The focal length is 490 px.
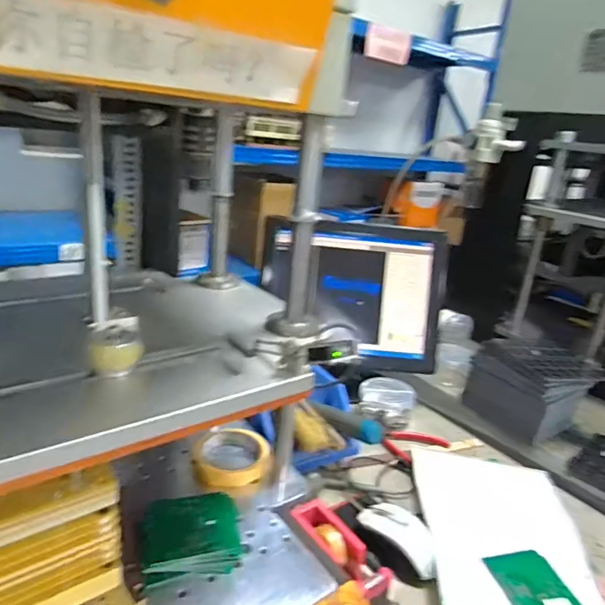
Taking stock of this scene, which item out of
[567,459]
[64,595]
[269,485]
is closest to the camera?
[64,595]

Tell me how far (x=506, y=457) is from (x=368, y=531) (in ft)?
1.063

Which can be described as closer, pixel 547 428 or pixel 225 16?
pixel 225 16

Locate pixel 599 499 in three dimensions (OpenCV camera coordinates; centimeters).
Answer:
(47.0, 31.1, 76.7)

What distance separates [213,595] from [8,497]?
0.694ft

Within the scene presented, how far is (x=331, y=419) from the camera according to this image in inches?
28.40

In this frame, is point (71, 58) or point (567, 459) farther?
point (567, 459)

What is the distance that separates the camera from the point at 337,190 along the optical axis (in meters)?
2.334

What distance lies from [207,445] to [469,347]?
71.6 centimetres

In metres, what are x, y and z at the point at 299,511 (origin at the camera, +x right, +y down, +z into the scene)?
(-0.003, 0.244, 0.568)

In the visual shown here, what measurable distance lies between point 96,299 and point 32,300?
0.379 ft

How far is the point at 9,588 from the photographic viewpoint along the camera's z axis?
351 mm

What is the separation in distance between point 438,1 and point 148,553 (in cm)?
268.5

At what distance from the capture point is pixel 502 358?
2.866 ft

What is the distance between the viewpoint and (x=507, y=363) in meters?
0.867

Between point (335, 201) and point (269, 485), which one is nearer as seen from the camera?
point (269, 485)

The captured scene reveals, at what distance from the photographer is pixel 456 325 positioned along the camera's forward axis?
116.4 cm

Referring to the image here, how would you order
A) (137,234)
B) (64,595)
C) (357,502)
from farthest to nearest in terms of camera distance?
(137,234) > (357,502) > (64,595)

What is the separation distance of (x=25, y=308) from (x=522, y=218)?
3.512 feet

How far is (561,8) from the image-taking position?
5.153 ft

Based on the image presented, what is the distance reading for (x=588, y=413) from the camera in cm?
107.6

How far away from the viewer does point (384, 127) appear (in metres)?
2.549

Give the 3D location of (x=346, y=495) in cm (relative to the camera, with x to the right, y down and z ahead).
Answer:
(6.3, 27.5, 69.3)
